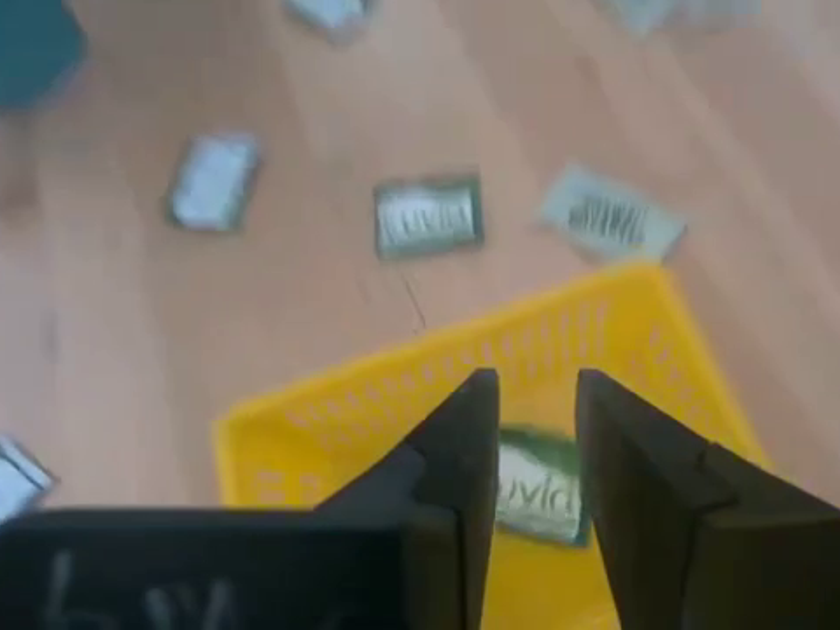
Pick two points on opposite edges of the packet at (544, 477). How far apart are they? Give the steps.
True size ≈ 3.8 cm
Endpoints: (542, 539), (547, 431)
Size in pixels = sqrt((547 - 542)^2 + (539 - 431)^2) = 108 px
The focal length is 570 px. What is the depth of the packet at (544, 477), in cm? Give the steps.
Distance from the camera = focal length * true size / size in pixels = 570 * 3.8 / 108 = 20.1 cm
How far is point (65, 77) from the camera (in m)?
0.324
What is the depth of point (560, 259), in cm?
24.9
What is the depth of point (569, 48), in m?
0.295
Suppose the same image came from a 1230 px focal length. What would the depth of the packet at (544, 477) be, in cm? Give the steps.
Distance from the camera = focal length * true size / size in pixels = 1230 * 3.8 / 108 = 43.3 cm
